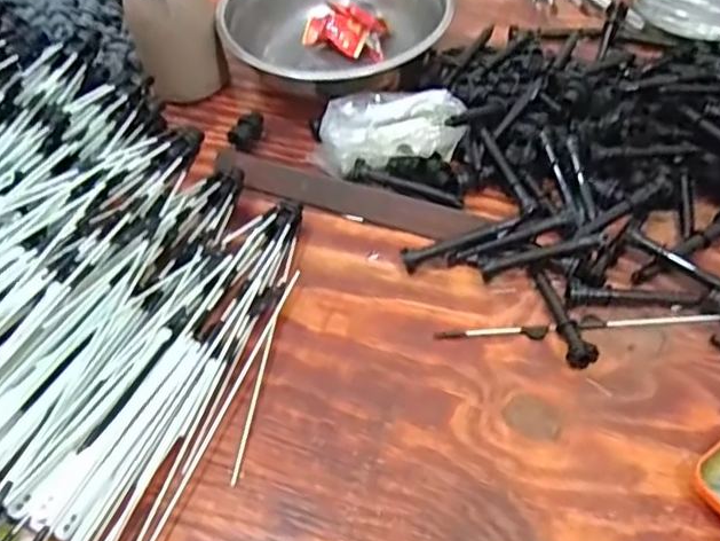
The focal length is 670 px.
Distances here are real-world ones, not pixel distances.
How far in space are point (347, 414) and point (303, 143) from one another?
0.972ft

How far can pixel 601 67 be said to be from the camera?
0.644 metres

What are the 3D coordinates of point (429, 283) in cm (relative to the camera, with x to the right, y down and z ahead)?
(5.4, 1.1, 51.3)

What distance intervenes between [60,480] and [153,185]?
0.208 m

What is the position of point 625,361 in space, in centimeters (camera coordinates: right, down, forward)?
(18.3, 6.3, 45.6)

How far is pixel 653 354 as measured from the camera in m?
0.459

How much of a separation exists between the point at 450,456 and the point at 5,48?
446mm

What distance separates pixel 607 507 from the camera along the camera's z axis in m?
0.393

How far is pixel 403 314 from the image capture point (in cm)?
49.7

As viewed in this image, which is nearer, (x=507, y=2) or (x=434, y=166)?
(x=434, y=166)

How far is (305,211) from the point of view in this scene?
55.9 cm

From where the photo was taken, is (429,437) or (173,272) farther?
(173,272)

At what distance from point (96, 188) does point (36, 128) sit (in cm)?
10.8

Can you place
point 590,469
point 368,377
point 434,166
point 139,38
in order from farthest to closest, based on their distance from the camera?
point 139,38, point 434,166, point 368,377, point 590,469

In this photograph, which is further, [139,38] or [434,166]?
[139,38]

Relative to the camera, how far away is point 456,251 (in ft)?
1.707

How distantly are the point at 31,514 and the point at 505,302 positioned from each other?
0.347 meters

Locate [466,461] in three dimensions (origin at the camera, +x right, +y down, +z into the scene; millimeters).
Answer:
(68, 122, 419)

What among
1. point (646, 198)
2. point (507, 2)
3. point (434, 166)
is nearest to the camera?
point (646, 198)

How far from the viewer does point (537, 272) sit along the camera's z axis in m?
0.509

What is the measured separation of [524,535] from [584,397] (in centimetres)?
10.4

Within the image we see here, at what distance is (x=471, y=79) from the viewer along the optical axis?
2.079ft

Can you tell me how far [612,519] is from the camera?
38.8 cm
